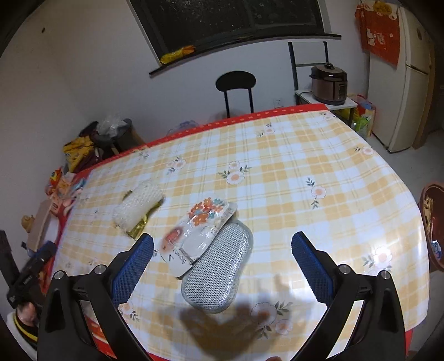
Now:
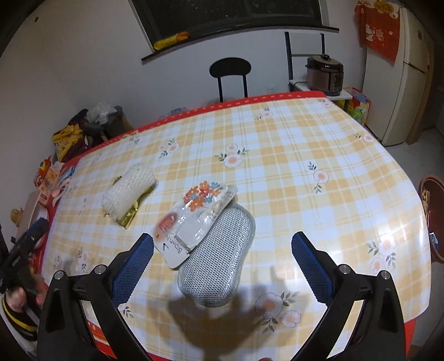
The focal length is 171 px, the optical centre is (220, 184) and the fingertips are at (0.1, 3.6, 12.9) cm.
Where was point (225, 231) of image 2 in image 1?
[225, 244]
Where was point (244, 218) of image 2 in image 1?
[242, 233]
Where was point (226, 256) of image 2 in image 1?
[225, 267]
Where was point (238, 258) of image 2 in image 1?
[236, 269]
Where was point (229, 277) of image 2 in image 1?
[227, 286]
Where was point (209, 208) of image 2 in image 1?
[211, 223]
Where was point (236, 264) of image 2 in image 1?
[233, 275]
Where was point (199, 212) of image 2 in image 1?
[202, 227]
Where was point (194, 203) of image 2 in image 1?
[198, 218]
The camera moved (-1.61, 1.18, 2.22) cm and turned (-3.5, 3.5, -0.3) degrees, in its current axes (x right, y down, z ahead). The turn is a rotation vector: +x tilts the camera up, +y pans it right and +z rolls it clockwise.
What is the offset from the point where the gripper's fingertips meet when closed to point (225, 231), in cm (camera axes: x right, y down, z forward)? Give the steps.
Same point in image 1: (225, 244)
Lens distortion: small
Corrected for the turn = (225, 244) rotated by (3.5, -3.5, 0.3) degrees = (214, 233)
Disparity in x = 214 − 225 = -11 px
Pixels from centre = 214 − 220 = -6 px
Depth = (focal length × move right − pixels from centre × move ahead) ÷ disparity = (171 × (-1.61) − (-6) × 2.22) ÷ (-11) = (-275.31 − (-13.32)) ÷ (-11) = -261.99 ÷ (-11) = 23.8 cm
Right of the camera = (x − centre x) × depth ÷ focal length = (225 − 220) × 23.8 ÷ 171 = 0.7 cm
Down from the camera = (y − centre y) × depth ÷ focal length = (231 − 184) × 23.8 ÷ 171 = 6.5 cm
From the fingertips = (right, down, depth) − fingertips = (0.7, 6.5, 23.8) − (0.1, 3.6, 12.9) = (0.6, 2.9, 10.9) cm
If I closed now, would that point be between the fingertips? no
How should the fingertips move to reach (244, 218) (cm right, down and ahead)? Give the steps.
Same point in image 1: (242, 233)
Lens distortion: too large to triangulate
Depth ≈ 25.4 cm
Right of the camera = (x − centre x) × depth ÷ focal length = (244 − 220) × 25.4 ÷ 171 = 3.6 cm
Down from the camera = (y − centre y) × depth ÷ focal length = (218 − 184) × 25.4 ÷ 171 = 5.1 cm
From the fingertips = (right, down, depth) − fingertips = (3.6, 5.1, 25.4) − (0.1, 3.6, 12.9) = (3.5, 1.5, 12.5) cm
If I closed now, would that point be between the fingertips? no
